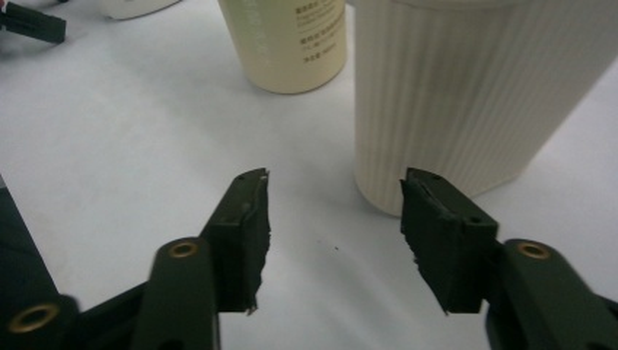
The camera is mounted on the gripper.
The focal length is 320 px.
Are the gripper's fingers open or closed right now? The gripper is open, with a wide gap between its two fingers.
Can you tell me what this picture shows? A black two-fingered gripper reaches over a white surface toward a ribbed off-white container, with a pale yellowish container with printed text behind it.
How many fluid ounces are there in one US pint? There are 16 US fluid ounces in one US pint.
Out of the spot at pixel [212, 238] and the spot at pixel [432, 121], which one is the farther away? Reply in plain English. The spot at pixel [432, 121], I'd say.
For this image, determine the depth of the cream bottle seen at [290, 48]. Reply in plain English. 187 mm.
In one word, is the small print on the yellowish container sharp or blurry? Blurry
